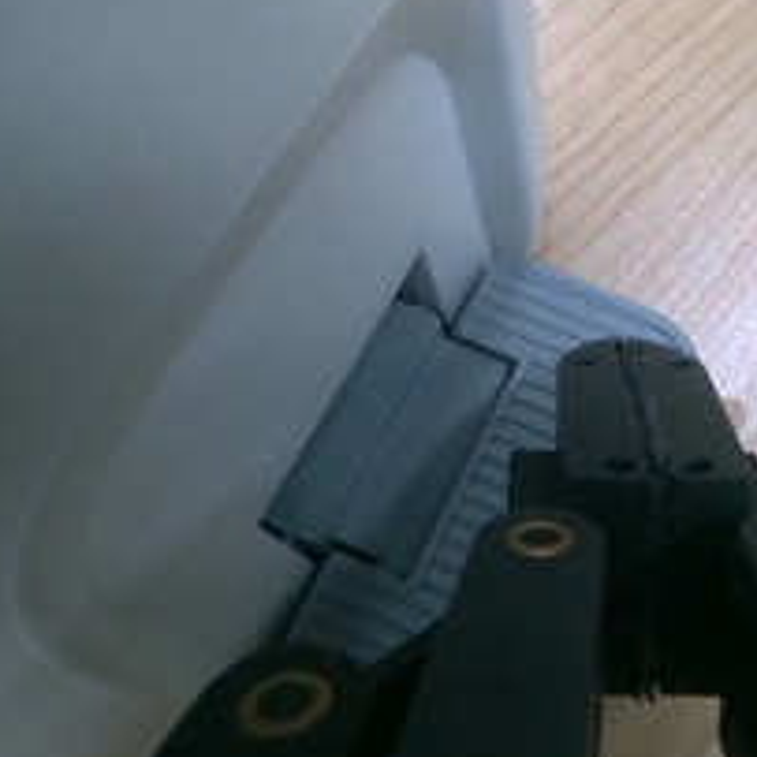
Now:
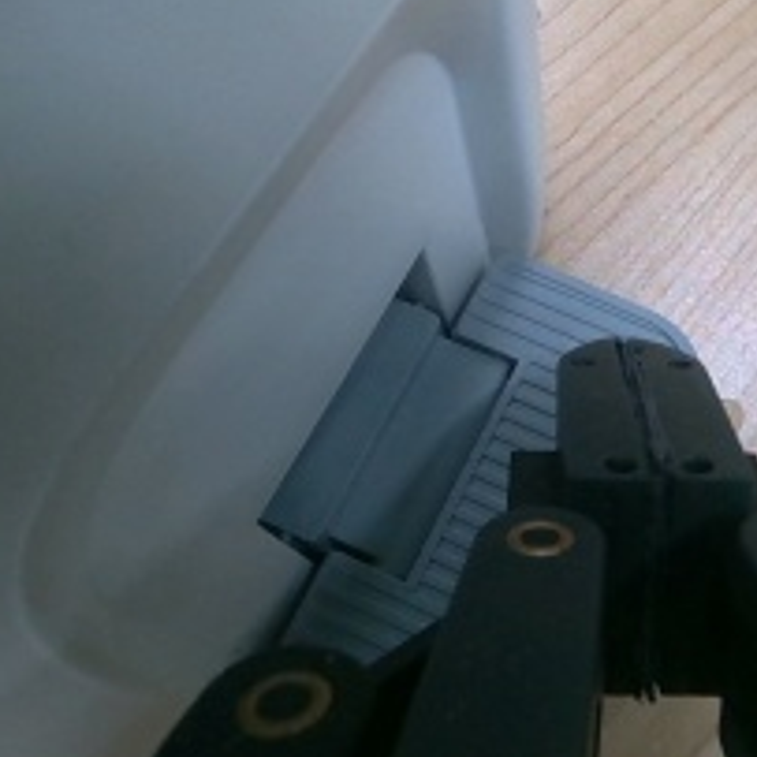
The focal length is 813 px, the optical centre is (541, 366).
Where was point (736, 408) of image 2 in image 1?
[737, 407]
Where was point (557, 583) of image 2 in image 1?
on the gripper
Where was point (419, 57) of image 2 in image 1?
[414, 59]
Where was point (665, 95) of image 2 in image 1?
[666, 93]
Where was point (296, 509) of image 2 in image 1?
[297, 510]
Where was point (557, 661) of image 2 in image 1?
on the gripper
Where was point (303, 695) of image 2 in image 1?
on the gripper
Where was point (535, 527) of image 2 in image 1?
on the gripper
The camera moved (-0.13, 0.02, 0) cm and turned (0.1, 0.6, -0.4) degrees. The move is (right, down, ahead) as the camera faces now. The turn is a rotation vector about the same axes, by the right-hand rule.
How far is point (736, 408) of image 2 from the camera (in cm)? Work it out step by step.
Same point in image 1: (737, 407)
Lens distortion: small
With the camera's turn undone = (737, 407) rotated by (-0.1, -0.6, 0.4) degrees = (728, 410)
Disparity in x = 728 - 736 = -8 px, too small to triangulate
Depth ≈ 12.8 cm
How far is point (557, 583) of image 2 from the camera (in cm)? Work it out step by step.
Same point in image 1: it moves with the camera, so can't triangulate
Depth ≈ 6.5 cm
